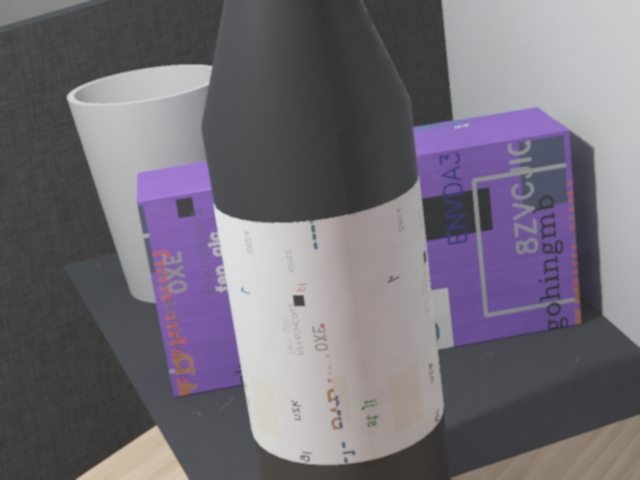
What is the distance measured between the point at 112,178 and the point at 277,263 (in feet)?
0.83

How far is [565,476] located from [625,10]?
167 mm

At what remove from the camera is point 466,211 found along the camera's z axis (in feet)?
1.59

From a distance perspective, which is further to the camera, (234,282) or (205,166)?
(205,166)

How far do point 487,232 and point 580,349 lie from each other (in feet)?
0.20

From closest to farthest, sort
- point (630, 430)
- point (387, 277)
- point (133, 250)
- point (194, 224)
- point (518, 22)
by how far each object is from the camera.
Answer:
point (387, 277), point (630, 430), point (194, 224), point (518, 22), point (133, 250)

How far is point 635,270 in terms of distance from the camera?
473 mm

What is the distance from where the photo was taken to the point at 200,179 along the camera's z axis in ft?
1.57

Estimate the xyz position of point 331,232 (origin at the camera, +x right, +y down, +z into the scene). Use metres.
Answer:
(0.003, -0.002, 0.328)

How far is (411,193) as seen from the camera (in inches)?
13.45

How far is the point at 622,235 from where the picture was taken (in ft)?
1.57

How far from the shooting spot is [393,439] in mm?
353

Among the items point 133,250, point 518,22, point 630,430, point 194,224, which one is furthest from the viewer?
point 133,250

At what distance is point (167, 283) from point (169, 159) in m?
0.10

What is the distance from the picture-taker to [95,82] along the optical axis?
60.0 centimetres

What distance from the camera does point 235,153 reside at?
0.33m

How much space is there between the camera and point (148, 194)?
0.47 metres

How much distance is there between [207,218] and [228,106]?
0.15 meters

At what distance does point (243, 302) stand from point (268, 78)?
0.07 meters

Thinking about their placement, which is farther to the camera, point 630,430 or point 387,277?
point 630,430

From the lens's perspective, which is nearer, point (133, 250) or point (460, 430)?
point (460, 430)

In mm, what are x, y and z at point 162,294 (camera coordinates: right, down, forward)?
(-62, 21, 479)

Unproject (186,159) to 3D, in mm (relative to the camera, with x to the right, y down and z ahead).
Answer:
(-62, -37, 564)
